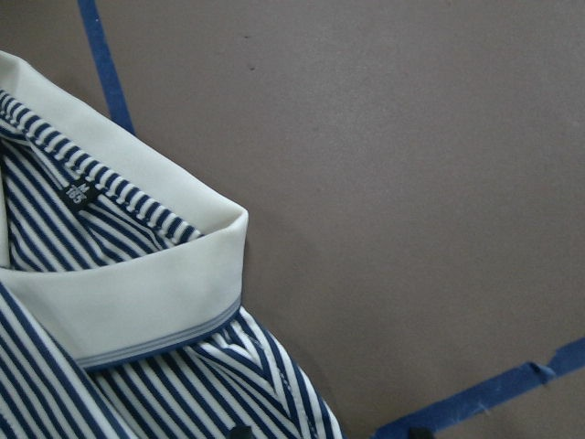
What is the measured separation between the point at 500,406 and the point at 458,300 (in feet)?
0.142

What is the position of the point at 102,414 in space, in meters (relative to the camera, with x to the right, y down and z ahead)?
(-0.076, 0.078, 0.167)

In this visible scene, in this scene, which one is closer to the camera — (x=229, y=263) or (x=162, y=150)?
(x=229, y=263)

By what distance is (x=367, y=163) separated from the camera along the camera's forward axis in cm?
20.4

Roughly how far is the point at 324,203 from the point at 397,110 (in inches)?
2.42

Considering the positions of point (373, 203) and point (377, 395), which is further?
point (373, 203)

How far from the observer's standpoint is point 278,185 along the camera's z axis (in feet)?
0.673

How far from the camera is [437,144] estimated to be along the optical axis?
0.671 feet

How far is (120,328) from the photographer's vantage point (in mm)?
182

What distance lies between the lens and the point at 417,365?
174 millimetres

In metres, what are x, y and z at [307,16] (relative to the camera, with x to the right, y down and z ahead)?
(0.008, -0.113, 0.236)

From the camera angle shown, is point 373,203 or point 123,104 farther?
point 123,104

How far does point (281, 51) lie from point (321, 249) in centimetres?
11.2

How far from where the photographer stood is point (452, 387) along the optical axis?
0.170 meters

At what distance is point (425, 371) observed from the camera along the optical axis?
17.3 cm

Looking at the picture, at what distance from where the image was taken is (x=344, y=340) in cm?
18.0

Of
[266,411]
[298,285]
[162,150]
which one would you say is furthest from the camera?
[162,150]

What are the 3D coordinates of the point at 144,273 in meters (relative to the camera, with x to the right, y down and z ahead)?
(-0.066, 0.024, 0.186)

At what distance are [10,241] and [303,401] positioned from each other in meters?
0.161

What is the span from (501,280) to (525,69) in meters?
0.111

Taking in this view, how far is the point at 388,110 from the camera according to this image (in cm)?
21.3

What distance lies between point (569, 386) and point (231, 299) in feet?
0.461

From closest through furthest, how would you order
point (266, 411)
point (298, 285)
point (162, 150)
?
point (266, 411) < point (298, 285) < point (162, 150)
